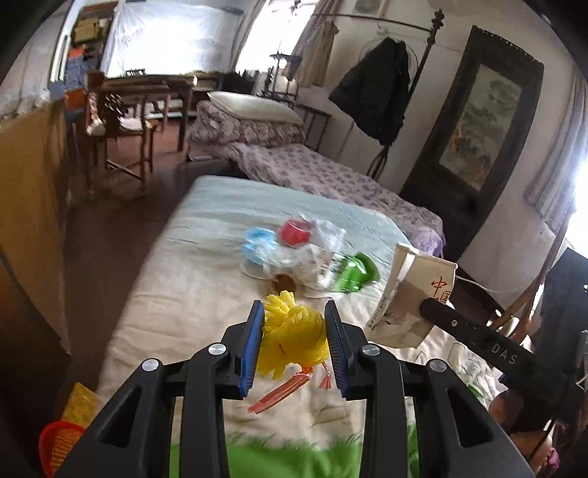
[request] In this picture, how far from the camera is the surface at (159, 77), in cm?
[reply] 117.8
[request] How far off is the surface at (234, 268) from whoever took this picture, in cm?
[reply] 27.2
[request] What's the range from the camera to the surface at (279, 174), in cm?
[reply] 102.2
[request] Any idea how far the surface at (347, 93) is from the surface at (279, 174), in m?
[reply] 0.599
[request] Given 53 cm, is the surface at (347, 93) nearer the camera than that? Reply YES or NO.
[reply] NO
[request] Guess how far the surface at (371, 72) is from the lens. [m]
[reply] 0.871
